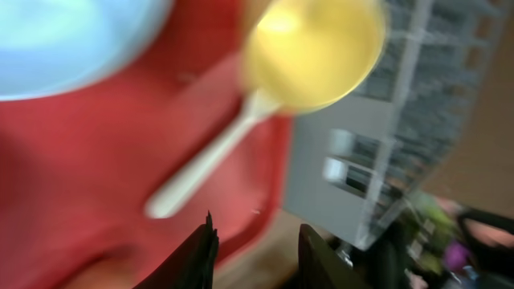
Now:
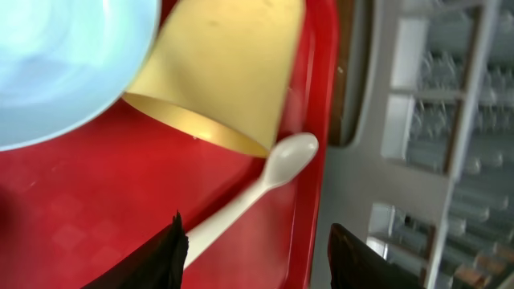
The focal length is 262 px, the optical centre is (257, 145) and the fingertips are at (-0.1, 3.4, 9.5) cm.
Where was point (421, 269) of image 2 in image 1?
[369, 176]
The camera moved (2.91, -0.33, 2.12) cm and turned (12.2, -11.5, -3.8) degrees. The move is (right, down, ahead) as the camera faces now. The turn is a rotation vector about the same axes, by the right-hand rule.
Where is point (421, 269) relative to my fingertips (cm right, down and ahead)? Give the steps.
Match in image 1: (369, 176)
Lens distortion: small
Without the rotation = (369, 176) rotated by (-12.2, 11.5, 3.8) degrees = (442, 254)
Parallax in x = 442 - 421 = 21 px
Pixels from centre = 442 - 257 = 185 px
Depth = (focal length * move right - pixels from centre * move ahead) / parallax = (262 * 2.91 - 185 * 2.12) / 21 = (762.42 - 392.2) / 21 = 370.22 / 21 = 17.6 cm
Right of the camera ~ 11.2 cm
Down from the camera ~ 8.5 cm
From the fingertips = (right, down, depth) - fingertips = (11.2, 8.5, 17.6) - (-0.1, 3.4, 9.5) = (11.3, 5.1, 8.1) cm
Is that point where the fingertips would close? no
